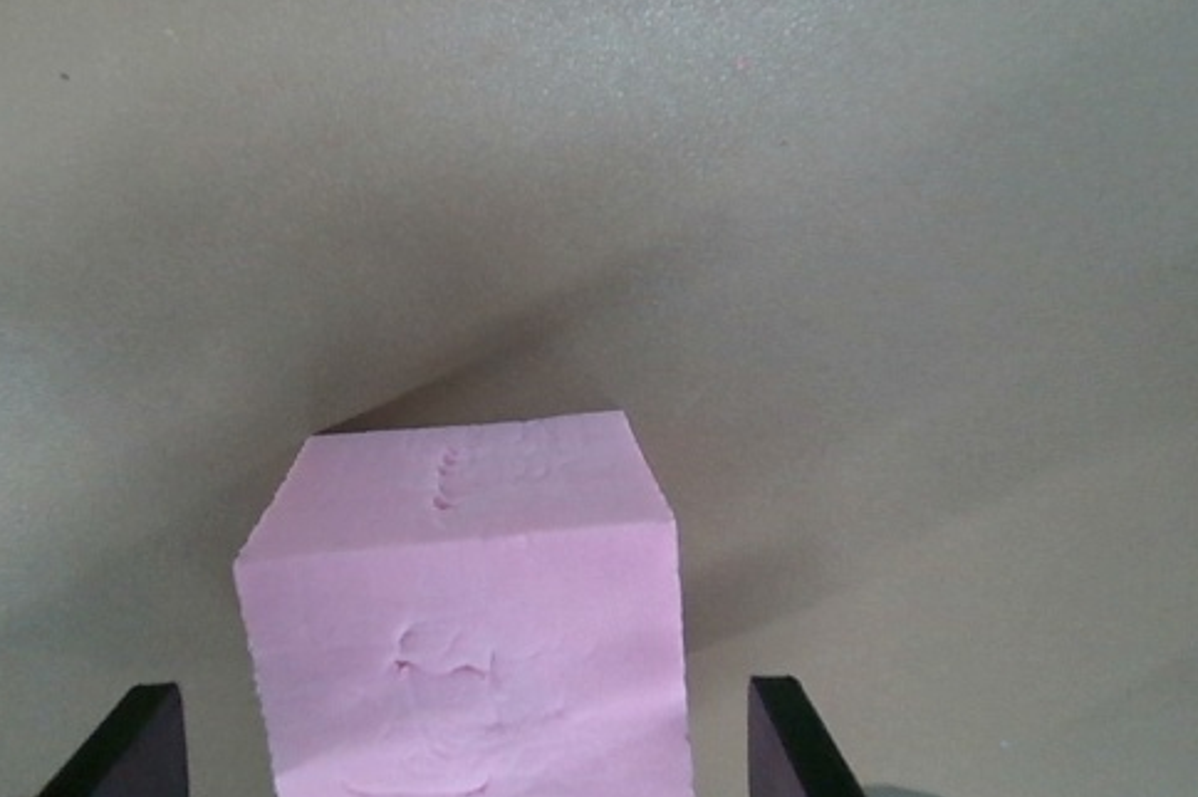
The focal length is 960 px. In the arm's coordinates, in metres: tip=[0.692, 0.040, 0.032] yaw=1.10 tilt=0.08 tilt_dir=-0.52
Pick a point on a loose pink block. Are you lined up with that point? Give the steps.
Loose pink block: pixel (469, 701)
Going straight down, the gripper lands at: (467, 696)
Offset right in the picture ≈ 0.002 m
Offset up in the picture ≈ 0.013 m
Picture right, in the arm's axes = (cos(yaw), sin(yaw)) = (cos(1.10), sin(1.10)) = (0.454, 0.891)
Picture up, in the arm's axes = (-sin(yaw), cos(yaw)) = (-0.891, 0.454)
Move = offset right × picture right + offset up × picture up = 0.002 × (0.454, 0.891) + 0.013 × (-0.891, 0.454) = (-0.011, 0.008) m
New position = tip + move = (0.692, 0.040) + (-0.011, 0.008) = (0.681, 0.048) m
Length of the move = √((-0.011)² + 0.008²) = 0.014 m
Lined up (within 0.02 m)? 0.014 < 0.02, so yes
